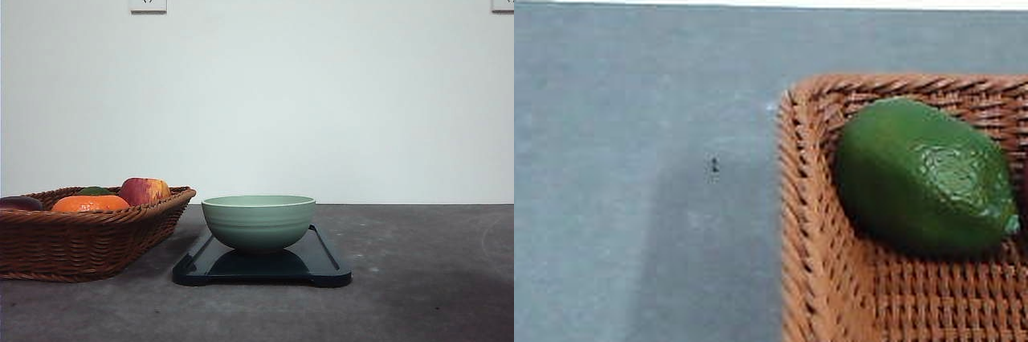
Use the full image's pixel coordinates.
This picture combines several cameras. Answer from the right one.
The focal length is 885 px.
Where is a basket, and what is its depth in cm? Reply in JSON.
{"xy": [833, 317], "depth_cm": 25.4}
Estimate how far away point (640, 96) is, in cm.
54.3
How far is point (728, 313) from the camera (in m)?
0.36
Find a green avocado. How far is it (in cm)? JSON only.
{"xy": [923, 176], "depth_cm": 34.5}
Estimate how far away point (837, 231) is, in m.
0.34
